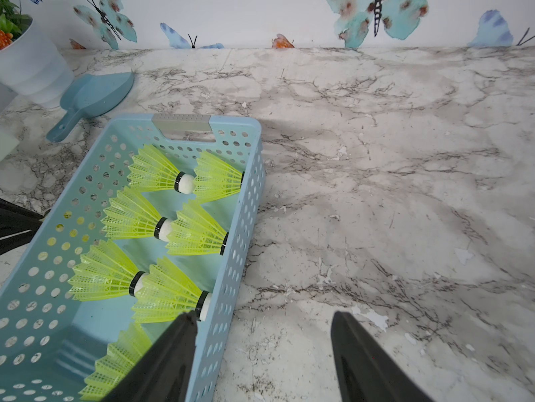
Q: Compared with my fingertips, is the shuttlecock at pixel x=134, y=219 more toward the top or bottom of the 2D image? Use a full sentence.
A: The shuttlecock at pixel x=134, y=219 is nearer the top of the 2D image than the fingertips.
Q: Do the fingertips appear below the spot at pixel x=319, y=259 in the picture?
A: Yes.
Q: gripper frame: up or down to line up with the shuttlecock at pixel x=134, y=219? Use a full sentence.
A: In the gripper's frame, pointing straight at the shuttlecock at pixel x=134, y=219 requires the gripper to move down.
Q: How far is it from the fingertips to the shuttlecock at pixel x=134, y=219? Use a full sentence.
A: The shuttlecock at pixel x=134, y=219 is located 22.2 cm from the end effector's fingertips.
